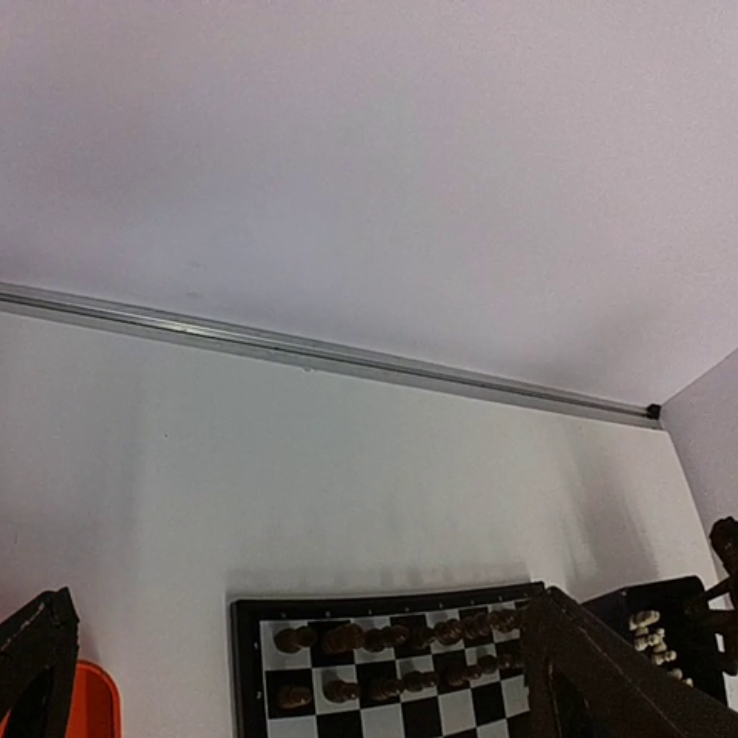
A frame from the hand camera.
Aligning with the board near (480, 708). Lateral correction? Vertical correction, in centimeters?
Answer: You'd go 13.2 cm to the right and 27.9 cm down.
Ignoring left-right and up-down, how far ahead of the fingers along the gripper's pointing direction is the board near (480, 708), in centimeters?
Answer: The board near (480, 708) is 11.0 cm ahead.
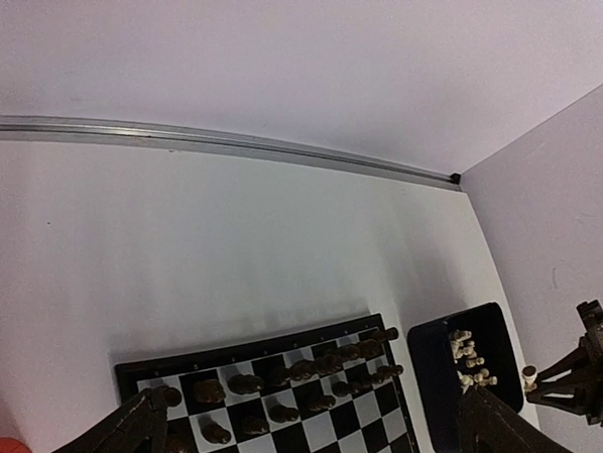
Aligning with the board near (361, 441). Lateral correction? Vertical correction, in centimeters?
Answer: You'd go 4.7 cm to the right and 21.9 cm down.
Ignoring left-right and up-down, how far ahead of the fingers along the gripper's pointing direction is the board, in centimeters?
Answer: The board is 11.7 cm ahead.
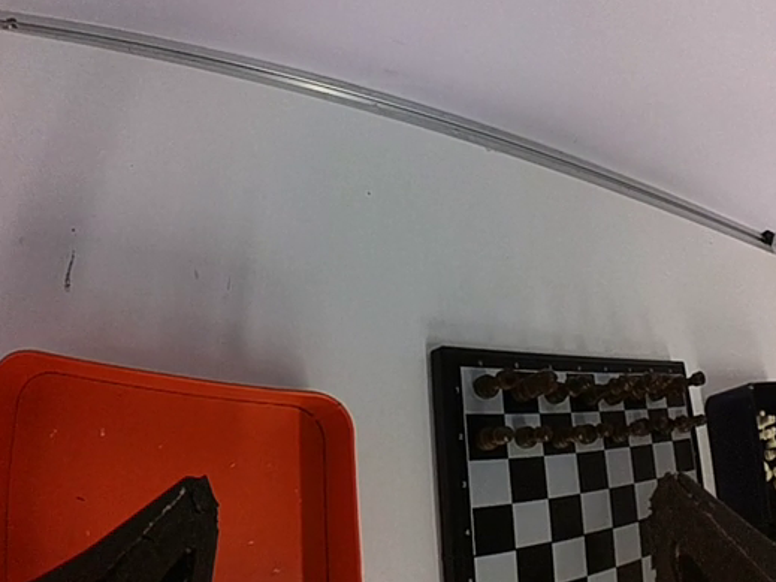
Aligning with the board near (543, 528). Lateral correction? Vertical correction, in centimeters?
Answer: You'd go 7.5 cm to the right and 21.8 cm down.
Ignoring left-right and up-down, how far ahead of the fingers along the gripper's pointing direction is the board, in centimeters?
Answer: The board is 13.8 cm ahead.
